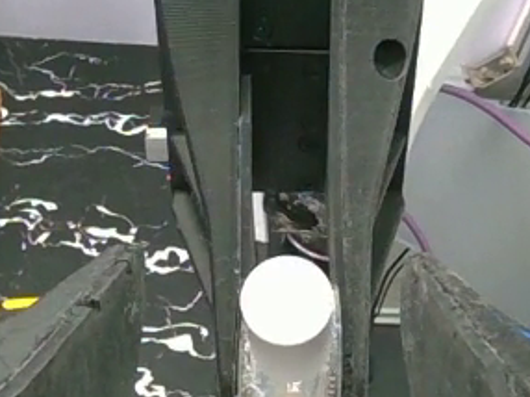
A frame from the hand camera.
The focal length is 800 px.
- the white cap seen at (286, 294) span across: 1.6 cm.
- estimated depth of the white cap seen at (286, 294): 13.4 cm.
